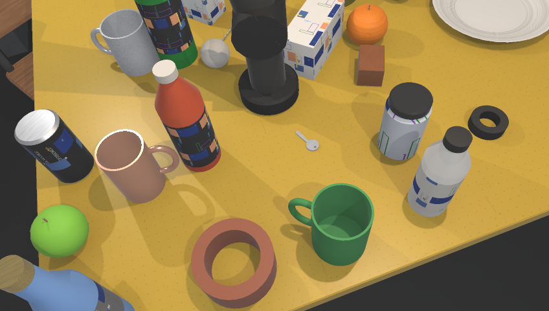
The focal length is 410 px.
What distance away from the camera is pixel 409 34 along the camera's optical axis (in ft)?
2.65

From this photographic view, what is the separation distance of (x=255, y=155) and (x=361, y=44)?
303mm

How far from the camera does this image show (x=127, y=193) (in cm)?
63.0

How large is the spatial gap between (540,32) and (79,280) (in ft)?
2.75

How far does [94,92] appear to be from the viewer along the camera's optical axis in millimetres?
797

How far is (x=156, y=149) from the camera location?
0.60 metres

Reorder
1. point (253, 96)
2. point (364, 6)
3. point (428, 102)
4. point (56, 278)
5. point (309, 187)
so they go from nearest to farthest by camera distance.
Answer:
point (56, 278)
point (428, 102)
point (309, 187)
point (253, 96)
point (364, 6)

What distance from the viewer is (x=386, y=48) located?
794 mm

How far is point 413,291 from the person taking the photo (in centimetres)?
140.8

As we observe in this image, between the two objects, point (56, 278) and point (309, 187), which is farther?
point (309, 187)

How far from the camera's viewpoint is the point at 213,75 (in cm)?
79.4

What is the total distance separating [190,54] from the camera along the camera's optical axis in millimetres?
801

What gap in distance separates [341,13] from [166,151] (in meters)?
0.42

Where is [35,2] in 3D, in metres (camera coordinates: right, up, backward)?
(-0.565, 0.361, -0.972)

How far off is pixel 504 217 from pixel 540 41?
38.7 centimetres

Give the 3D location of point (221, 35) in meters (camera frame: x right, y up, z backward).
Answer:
(-0.109, 0.247, -0.853)

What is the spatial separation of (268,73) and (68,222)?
1.222 feet

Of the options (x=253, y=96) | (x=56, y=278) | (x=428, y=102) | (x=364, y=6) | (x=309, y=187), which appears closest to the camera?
(x=56, y=278)

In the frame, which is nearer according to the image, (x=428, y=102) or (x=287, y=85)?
(x=428, y=102)

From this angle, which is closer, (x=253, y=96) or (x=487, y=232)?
(x=487, y=232)

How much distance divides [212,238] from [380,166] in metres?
0.29

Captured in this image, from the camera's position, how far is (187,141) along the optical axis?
23.79 inches

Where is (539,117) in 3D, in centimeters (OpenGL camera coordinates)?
(43.7, 6.2, -67.9)
